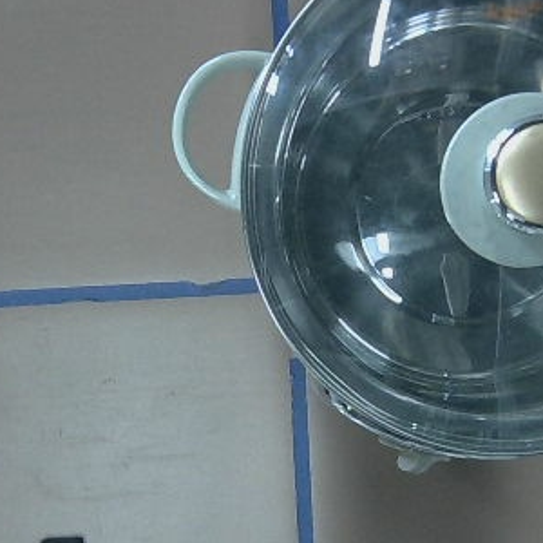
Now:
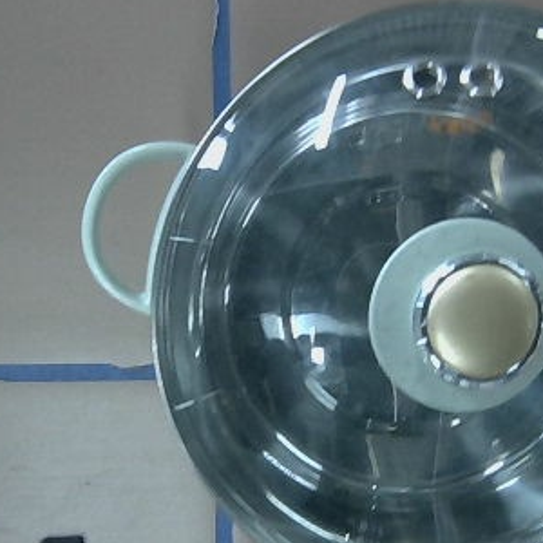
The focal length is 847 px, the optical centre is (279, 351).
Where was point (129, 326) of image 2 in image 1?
[205, 245]
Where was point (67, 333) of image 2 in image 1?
[149, 254]
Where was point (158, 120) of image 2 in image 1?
[223, 50]
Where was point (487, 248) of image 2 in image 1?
out of view
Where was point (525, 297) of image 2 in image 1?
out of view
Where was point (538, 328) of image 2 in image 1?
out of view
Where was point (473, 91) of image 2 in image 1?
out of view
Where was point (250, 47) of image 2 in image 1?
out of view
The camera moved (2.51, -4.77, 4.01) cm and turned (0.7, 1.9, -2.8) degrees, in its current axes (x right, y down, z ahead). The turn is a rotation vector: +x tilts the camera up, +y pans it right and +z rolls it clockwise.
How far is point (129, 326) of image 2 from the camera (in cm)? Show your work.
Match in image 1: (205, 245)
Lens distortion: small
Corrected for the turn = (205, 245) rotated by (-0.7, -1.9, 2.8) degrees = (182, 251)
Shift in y = 251 - 326 = -75 px
Pixels from centre = 251 - 351 = -100 px
Depth = (focal length * move down - pixels from centre * move ahead) / shift = (847 * (-4.77) - (-100) * 4.01) / (-75) = (-4040.19 - (-401)) / (-75) = -3639.19 / (-75) = 48.5 cm
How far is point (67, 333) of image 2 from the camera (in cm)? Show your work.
Match in image 1: (149, 254)
Lens distortion: small
Corrected for the turn = (149, 254) rotated by (-0.7, -1.9, 2.8) degrees = (125, 257)
Shift in y = 257 - 333 = -76 px
Pixels from centre = 257 - 351 = -94 px
Depth = (focal length * move down - pixels from centre * move ahead) / shift = (847 * (-4.77) - (-94) * 4.01) / (-76) = (-4040.19 - (-376.94)) / (-76) = -3663.25 / (-76) = 48.2 cm
